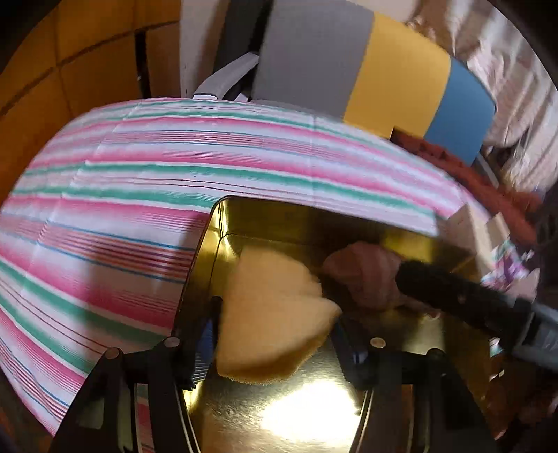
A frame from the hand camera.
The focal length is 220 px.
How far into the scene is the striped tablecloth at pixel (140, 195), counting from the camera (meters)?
About 0.188 meters.

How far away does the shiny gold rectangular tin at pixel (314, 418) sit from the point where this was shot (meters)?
Roughly 0.118 meters.

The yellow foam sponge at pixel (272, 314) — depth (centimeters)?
Close to 10.3 centimeters.

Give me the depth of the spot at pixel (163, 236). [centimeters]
Depth: 17.2 centimeters.

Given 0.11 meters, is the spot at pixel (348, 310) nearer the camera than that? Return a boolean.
False

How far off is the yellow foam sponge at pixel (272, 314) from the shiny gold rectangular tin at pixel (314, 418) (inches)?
I get 4.0 inches.

